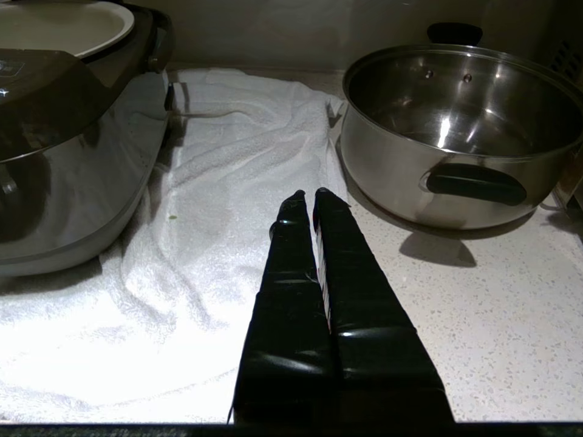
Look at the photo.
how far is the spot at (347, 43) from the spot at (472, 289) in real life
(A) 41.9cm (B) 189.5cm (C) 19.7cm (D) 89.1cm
A

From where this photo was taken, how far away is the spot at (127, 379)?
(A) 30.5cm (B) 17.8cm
A

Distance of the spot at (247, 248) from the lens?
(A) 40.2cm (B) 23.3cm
A

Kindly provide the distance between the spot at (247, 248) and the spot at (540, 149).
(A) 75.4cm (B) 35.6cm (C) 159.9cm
B

